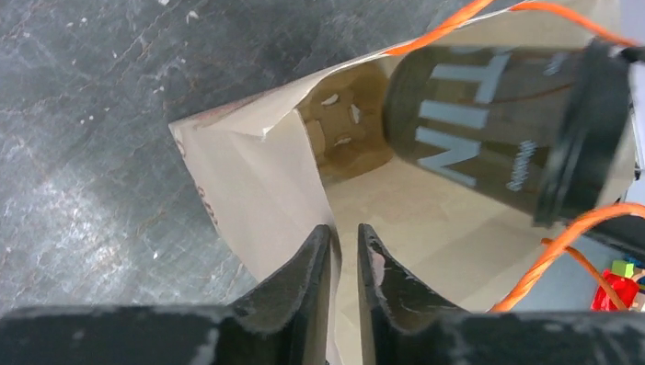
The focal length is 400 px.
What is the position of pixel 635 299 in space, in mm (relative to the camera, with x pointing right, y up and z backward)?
(563, -210, -675)

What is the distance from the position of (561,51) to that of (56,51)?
13.97 inches

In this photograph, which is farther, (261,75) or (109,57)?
(261,75)

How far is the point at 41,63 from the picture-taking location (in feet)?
1.057

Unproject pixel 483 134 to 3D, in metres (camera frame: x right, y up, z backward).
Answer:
(0.072, 0.021, -0.173)

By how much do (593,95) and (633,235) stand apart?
2.94 inches

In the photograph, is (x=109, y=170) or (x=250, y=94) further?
(x=250, y=94)

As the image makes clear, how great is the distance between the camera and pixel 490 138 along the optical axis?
17.1 cm

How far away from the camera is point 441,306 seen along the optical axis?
7.5 cm

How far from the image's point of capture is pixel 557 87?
15.4 cm

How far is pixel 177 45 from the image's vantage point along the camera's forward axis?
1.181 feet

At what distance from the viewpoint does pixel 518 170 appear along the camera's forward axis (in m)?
0.165

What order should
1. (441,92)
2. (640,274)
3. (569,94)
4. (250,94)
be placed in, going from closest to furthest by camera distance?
1. (569,94)
2. (441,92)
3. (250,94)
4. (640,274)

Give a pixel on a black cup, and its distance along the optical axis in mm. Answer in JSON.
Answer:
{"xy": [494, 132], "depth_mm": 169}

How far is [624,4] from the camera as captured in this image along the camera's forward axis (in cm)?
60.5

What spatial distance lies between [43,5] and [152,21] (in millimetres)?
75

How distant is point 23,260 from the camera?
1.102ft

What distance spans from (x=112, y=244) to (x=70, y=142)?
9.3cm
